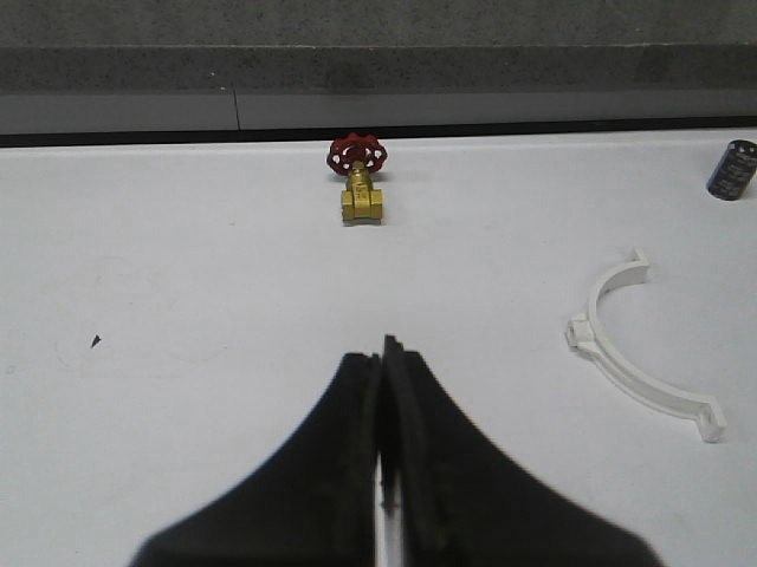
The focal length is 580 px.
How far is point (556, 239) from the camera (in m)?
0.479
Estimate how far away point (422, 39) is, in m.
0.510
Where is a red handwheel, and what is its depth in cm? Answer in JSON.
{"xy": [353, 148], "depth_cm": 49.8}
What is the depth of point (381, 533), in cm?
23.9
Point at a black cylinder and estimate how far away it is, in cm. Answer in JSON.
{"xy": [735, 171], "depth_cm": 49.9}
